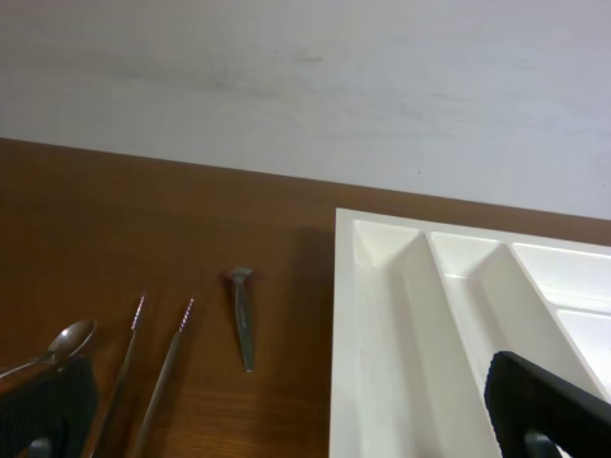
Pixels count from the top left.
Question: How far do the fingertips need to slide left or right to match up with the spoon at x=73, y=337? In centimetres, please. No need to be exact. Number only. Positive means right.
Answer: -17

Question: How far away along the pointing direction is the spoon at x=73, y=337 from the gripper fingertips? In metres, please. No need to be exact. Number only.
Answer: 0.17

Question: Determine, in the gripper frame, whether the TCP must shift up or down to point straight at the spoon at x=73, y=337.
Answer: down

